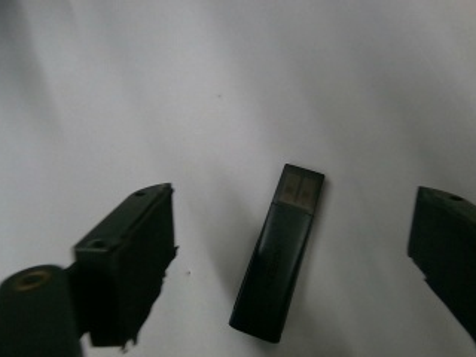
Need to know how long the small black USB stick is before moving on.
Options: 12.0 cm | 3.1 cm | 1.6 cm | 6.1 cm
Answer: 6.1 cm
